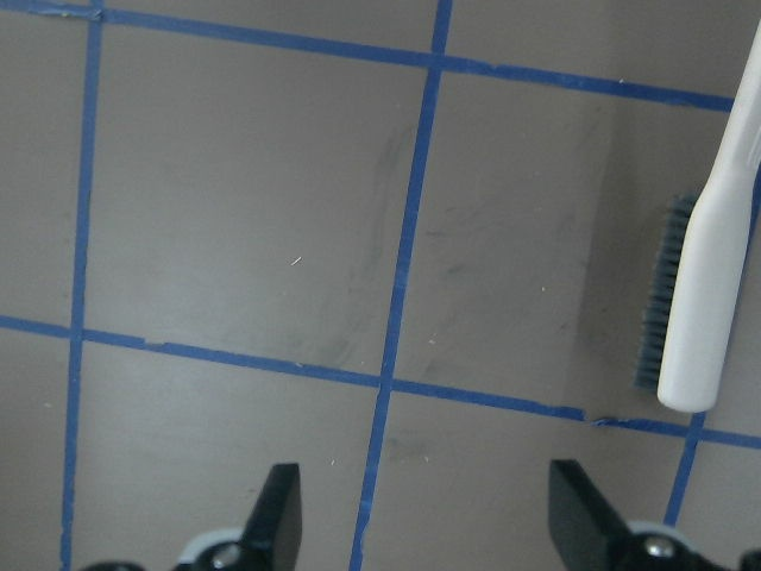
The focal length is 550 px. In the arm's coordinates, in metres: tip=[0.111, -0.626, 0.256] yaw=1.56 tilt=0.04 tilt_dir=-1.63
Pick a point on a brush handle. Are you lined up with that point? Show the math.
Brush handle: pixel (711, 261)
Going straight down, the gripper lands at: (416, 329)
Offset right in the image ≈ 0.179 m
Offset up in the image ≈ 0.052 m
Image right, in the arm's axes = (cos(yaw), sin(yaw)) = (cos(1.56), sin(1.56)) = (0.011, 1.000)
Image up, in the arm's axes = (-sin(yaw), cos(yaw)) = (-1.000, 0.011)
Move = offset right × image right + offset up × image up = 0.179 × (0.011, 1.000) + 0.052 × (-1.000, 0.011) = (-0.050, 0.180) m
Target = tip + move = (0.111, -0.626) + (-0.050, 0.180) = (0.061, -0.446) m
Distance to move = √((-0.050)² + 0.180²) = 0.187 m
Lined up (within 0.02 m)? 0.187 ≥ 0.02, so no
